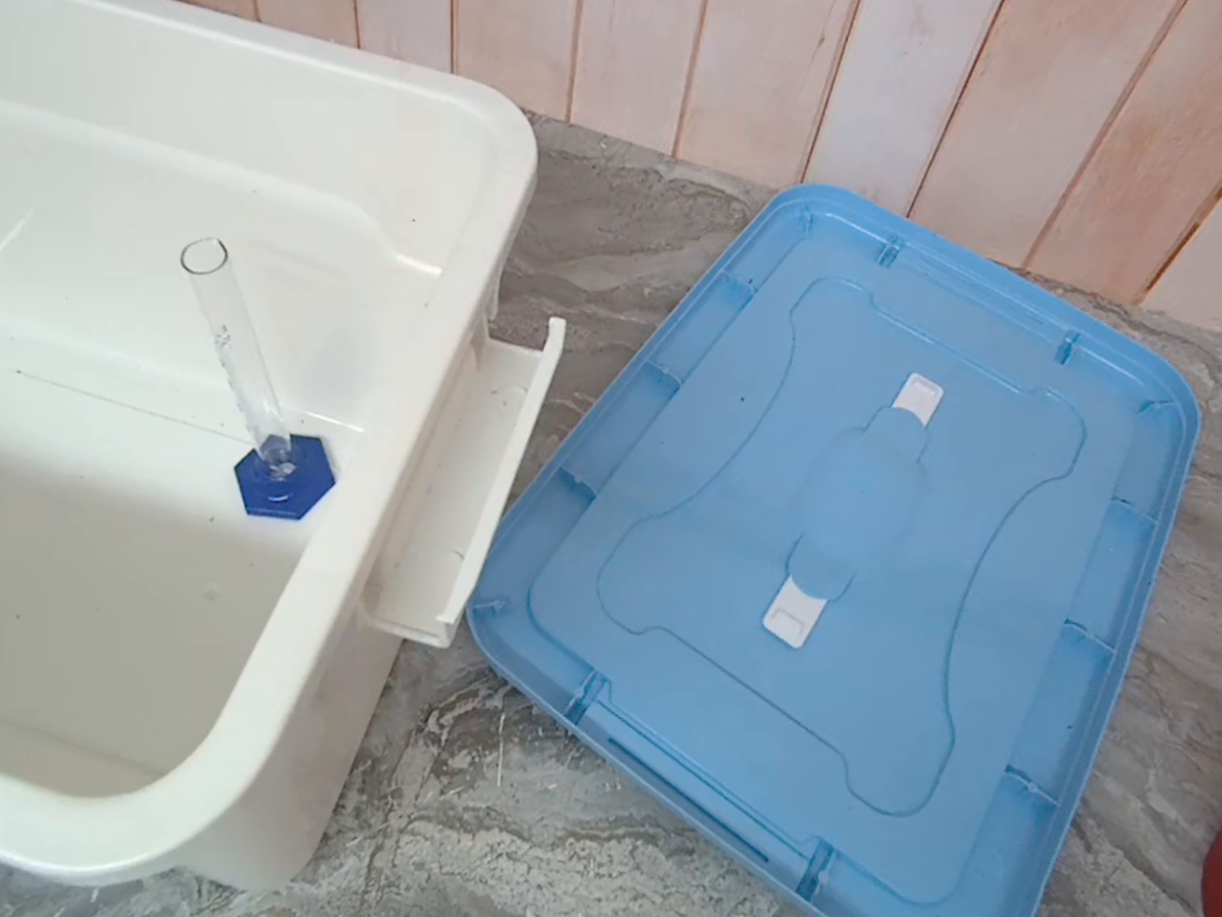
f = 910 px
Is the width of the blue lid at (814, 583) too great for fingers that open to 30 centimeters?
no
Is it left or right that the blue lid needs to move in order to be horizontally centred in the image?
left
